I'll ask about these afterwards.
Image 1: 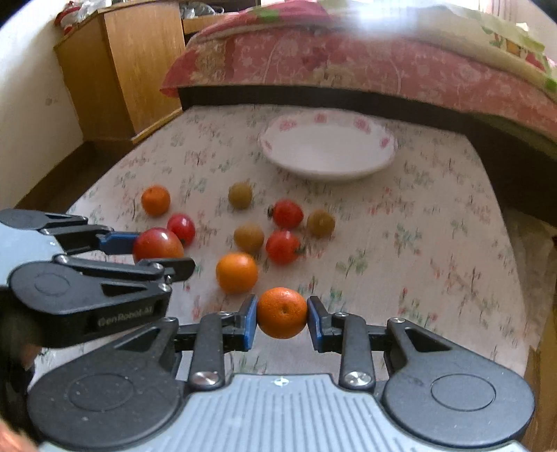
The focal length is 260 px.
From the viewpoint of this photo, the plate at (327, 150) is 33.6 cm away.
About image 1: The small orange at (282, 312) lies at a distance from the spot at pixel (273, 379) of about 6.8 cm.
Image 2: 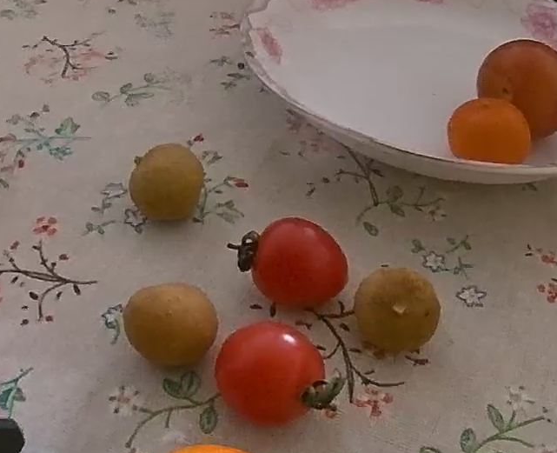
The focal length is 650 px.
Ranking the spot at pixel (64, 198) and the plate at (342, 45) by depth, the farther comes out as the plate at (342, 45).
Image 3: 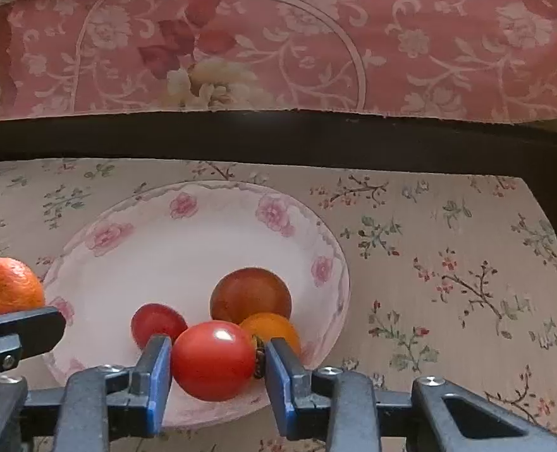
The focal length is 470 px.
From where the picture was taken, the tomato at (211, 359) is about 13.1 cm away.
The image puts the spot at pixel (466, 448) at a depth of 6.5 cm.
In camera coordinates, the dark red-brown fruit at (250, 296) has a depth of 23.6 cm.
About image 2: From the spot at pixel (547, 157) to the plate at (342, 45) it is 11.7 cm.
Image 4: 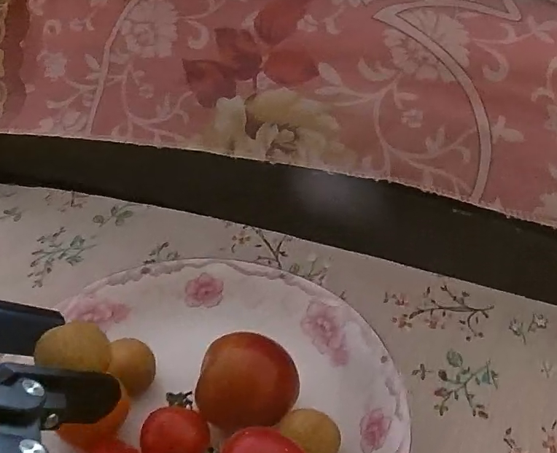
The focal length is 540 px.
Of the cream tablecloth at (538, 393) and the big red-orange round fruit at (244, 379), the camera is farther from the cream tablecloth.
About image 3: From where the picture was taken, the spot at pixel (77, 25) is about 35.3 cm away.
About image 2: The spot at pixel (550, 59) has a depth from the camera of 24.2 cm.
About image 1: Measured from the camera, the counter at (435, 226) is 24.2 cm away.
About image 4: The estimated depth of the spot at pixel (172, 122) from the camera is 32.8 cm.
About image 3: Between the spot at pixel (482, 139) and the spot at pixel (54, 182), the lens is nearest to the spot at pixel (482, 139).
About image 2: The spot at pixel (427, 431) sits 17.8 cm from the camera.
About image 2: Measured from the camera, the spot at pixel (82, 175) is 25.4 cm away.
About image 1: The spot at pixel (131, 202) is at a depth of 30.2 cm.
